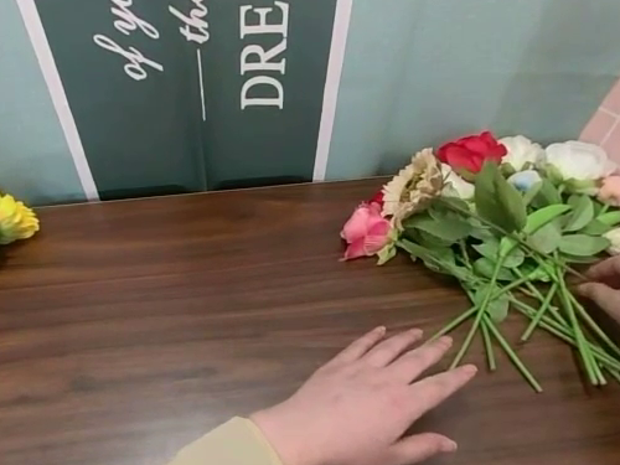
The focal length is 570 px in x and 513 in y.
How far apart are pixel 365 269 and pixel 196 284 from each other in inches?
7.46

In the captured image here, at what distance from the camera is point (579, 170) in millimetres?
738

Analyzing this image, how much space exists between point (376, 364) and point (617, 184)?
443mm

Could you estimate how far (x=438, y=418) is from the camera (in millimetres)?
545

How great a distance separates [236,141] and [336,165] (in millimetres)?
142

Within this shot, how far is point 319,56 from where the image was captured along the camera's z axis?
0.612 metres

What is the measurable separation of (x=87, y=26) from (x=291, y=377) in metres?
0.430

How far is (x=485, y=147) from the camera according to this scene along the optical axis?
694mm

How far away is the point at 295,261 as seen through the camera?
65.6cm

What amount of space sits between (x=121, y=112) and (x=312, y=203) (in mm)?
270

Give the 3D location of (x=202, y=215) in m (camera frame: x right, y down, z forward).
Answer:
(-0.135, -0.023, 0.709)

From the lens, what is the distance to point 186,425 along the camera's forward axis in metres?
0.514

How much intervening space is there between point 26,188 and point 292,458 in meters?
0.497

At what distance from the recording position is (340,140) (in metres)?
0.717

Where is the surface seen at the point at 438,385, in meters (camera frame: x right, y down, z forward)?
(0.100, 0.134, 0.469)

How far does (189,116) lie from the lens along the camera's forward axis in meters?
0.628

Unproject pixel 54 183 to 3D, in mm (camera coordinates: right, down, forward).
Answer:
(-315, -68, 673)

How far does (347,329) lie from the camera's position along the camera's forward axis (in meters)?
0.593
